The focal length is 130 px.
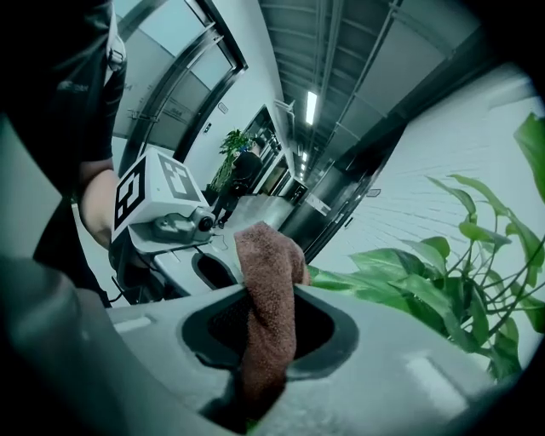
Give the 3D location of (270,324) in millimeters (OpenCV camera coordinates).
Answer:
(-2, 68, 70)

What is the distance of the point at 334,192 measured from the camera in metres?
2.92

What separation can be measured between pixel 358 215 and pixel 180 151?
2.69 meters

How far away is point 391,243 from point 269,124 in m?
3.75

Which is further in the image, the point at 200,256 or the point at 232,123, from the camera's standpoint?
the point at 232,123

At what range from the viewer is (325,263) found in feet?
4.38

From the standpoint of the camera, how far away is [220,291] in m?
0.08

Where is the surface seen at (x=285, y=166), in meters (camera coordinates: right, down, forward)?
(0.394, -1.749, 4.149)

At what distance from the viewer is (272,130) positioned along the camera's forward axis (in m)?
3.40

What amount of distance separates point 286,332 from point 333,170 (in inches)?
134.90

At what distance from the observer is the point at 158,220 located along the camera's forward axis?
8.5 centimetres

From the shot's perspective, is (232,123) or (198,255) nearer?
(198,255)

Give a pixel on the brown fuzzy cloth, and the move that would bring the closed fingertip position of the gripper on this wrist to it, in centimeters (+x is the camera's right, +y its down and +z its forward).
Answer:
(266, 282), offset (0.2, -1.1, -2.8)

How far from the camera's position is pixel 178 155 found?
1667mm

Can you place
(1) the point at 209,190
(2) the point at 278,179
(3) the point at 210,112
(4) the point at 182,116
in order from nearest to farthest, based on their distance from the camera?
(4) the point at 182,116
(3) the point at 210,112
(1) the point at 209,190
(2) the point at 278,179

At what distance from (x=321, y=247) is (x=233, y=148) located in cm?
221.4

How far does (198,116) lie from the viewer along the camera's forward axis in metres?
1.51

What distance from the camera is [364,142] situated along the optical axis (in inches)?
83.01
